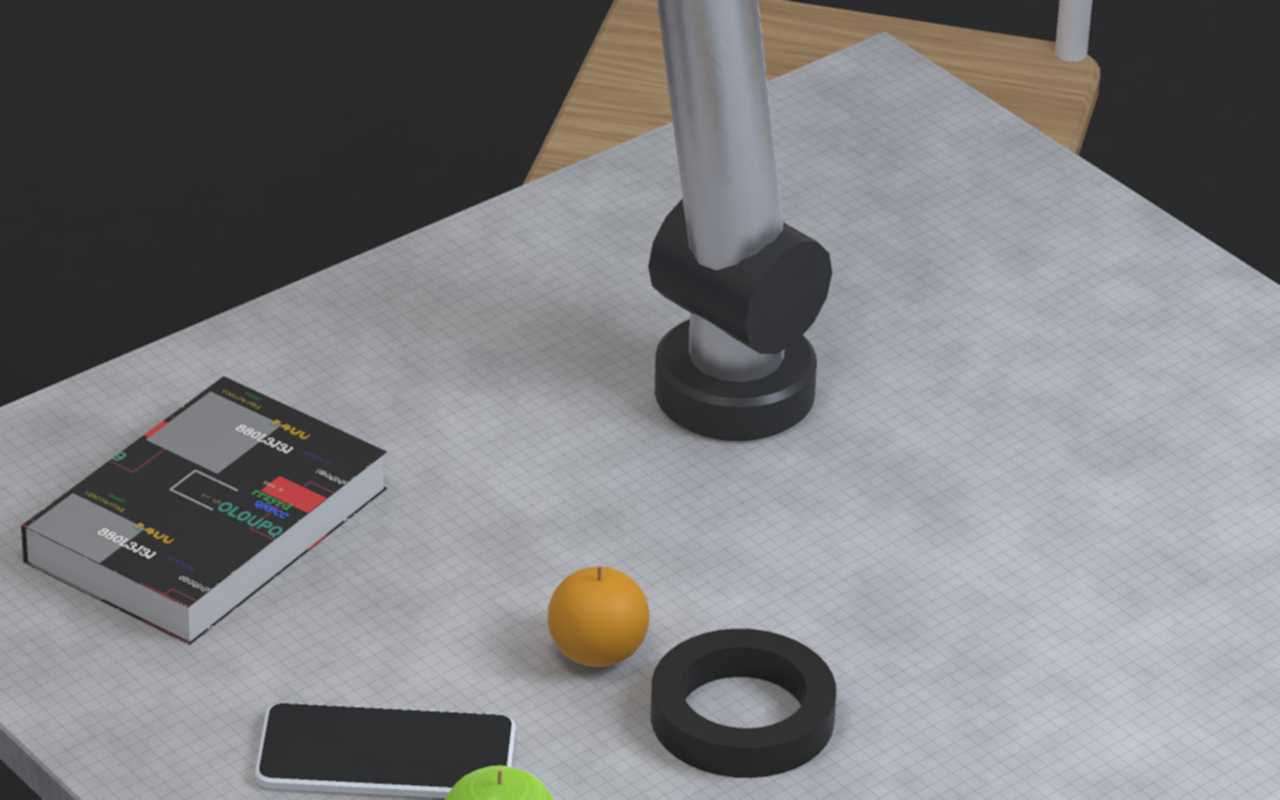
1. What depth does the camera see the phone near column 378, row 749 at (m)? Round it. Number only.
2.8
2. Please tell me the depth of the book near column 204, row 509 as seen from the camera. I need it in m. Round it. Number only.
3.0
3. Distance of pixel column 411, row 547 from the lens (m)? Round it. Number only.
3.0
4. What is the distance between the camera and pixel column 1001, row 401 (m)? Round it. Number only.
3.1
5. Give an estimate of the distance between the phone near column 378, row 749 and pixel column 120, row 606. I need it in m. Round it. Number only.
0.2
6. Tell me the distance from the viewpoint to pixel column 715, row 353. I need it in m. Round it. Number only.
3.1
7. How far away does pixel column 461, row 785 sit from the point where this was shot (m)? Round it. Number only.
2.7
